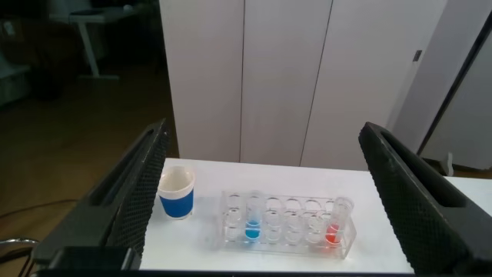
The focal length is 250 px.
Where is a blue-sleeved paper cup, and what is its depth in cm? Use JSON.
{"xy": [177, 183], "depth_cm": 51.1}
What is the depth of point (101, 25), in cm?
310.8
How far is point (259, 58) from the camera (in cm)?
123.6
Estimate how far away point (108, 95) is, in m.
2.770
